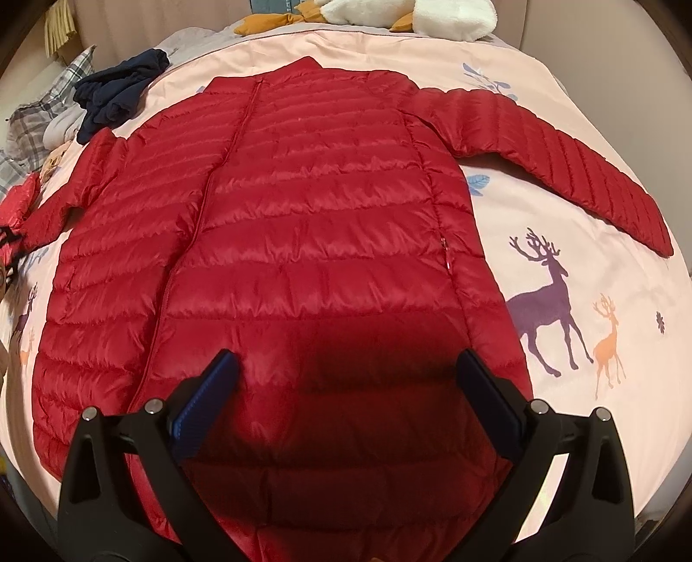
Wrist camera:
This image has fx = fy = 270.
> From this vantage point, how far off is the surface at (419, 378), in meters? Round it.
about 0.11 meters
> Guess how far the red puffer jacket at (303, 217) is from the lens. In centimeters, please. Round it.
about 16 centimeters
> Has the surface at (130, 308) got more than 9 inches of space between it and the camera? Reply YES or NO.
NO
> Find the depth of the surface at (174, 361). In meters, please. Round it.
about 0.10 meters
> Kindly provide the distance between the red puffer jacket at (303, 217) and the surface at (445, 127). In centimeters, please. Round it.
about 17 centimeters
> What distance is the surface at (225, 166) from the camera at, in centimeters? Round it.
about 20 centimeters
